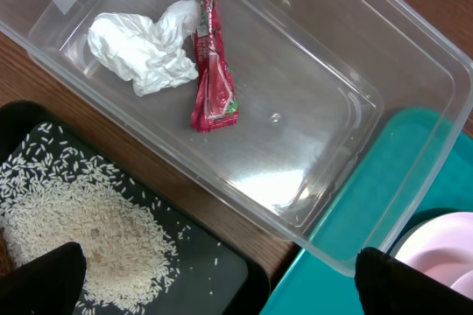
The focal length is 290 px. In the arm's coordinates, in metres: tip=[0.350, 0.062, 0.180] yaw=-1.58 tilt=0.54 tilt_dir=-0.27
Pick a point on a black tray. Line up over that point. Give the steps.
Black tray: pixel (188, 298)
Going straight down, the gripper lands at: (191, 205)
Offset right in the image ≈ -0.001 m
Offset up in the image ≈ -0.089 m
Image right, in the arm's axes = (cos(yaw), sin(yaw)) = (cos(-1.58), sin(-1.58)) = (-0.009, -1.000)
Image up, in the arm's axes = (-sin(yaw), cos(yaw)) = (1.000, -0.009)
Move = offset right × image right + offset up × image up = -0.001 × (-0.009, -1.000) + (-0.089) × (1.000, -0.009) = (-0.089, 0.002) m
New position = tip + move = (0.350, 0.062) + (-0.089, 0.002) = (0.261, 0.064) m
Length of the move = √((-0.089)² + 0.002²) = 0.089 m
Already lined up (within 0.02 m)? 0.089 ≥ 0.02, so no
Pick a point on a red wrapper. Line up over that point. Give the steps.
Red wrapper: pixel (215, 108)
Going straight down, the gripper lands at: (191, 205)
Offset right in the image ≈ 0.019 m
Offset up in the image ≈ 0.089 m
Image right, in the arm's axes = (cos(yaw), sin(yaw)) = (cos(-1.58), sin(-1.58)) = (-0.009, -1.000)
Image up, in the arm's axes = (-sin(yaw), cos(yaw)) = (1.000, -0.009)
Move = offset right × image right + offset up × image up = 0.019 × (-0.009, -1.000) + 0.089 × (1.000, -0.009) = (0.089, -0.020) m
New position = tip + move = (0.350, 0.062) + (0.089, -0.020) = (0.439, 0.042) m
Length of the move = √(0.089² + (-0.020)²) = 0.091 m
Already lined up (within 0.02 m)? 0.091 ≥ 0.02, so no
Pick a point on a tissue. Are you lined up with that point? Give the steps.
Tissue: pixel (136, 45)
Going straight down, the gripper lands at: (191, 205)
Offset right in the image ≈ -0.047 m
Offset up in the image ≈ 0.130 m
Image right, in the arm's axes = (cos(yaw), sin(yaw)) = (cos(-1.58), sin(-1.58)) = (-0.009, -1.000)
Image up, in the arm's axes = (-sin(yaw), cos(yaw)) = (1.000, -0.009)
Move = offset right × image right + offset up × image up = -0.047 × (-0.009, -1.000) + 0.130 × (1.000, -0.009) = (0.130, 0.046) m
New position = tip + move = (0.350, 0.062) + (0.130, 0.046) = (0.480, 0.108) m
Length of the move = √(0.130² + 0.046²) = 0.138 m
Lined up (within 0.02 m)? 0.138 ≥ 0.02, so no
